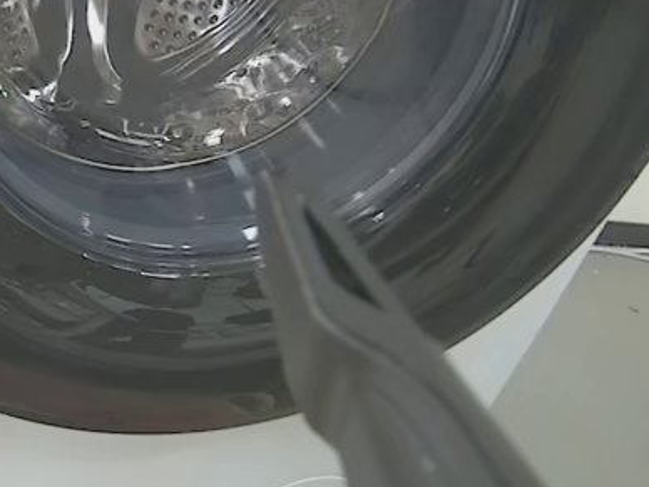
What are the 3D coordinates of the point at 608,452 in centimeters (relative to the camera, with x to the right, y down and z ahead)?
(32.6, 24.6, 114.4)

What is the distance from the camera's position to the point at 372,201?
0.54 meters

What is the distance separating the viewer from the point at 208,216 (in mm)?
490

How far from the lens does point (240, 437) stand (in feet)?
1.95

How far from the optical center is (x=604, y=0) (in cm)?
48.3

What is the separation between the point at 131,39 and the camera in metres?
0.42

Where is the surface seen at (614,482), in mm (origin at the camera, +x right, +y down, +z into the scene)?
(320, 270, 1100)

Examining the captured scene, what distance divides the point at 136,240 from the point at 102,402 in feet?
0.33

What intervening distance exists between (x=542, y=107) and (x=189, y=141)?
0.21 metres

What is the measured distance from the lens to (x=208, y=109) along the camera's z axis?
472mm

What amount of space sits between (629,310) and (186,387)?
112.5cm

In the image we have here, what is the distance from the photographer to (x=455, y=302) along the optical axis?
55.6 centimetres

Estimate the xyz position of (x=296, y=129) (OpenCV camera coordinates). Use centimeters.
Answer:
(-1.7, -6.9, 50.5)

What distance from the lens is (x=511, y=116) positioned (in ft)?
1.73

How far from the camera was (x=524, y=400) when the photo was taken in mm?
1161
